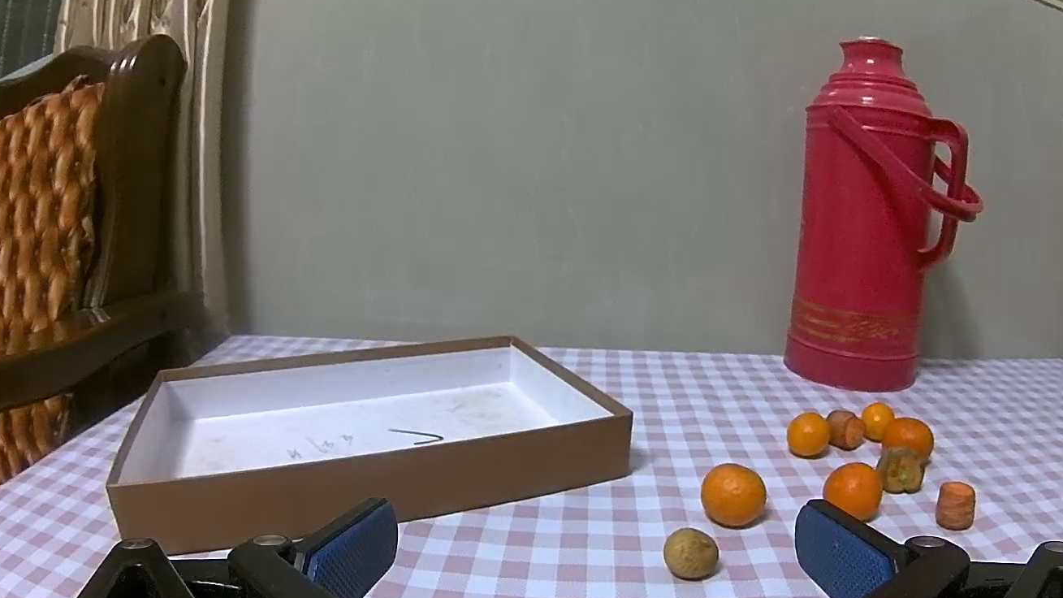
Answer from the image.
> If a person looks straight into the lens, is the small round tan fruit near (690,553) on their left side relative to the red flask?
no
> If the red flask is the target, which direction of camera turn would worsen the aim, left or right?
left
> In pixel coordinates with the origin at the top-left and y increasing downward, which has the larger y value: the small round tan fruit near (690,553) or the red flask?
the small round tan fruit
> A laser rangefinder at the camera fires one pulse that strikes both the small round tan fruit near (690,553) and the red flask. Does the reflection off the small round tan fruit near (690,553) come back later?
no
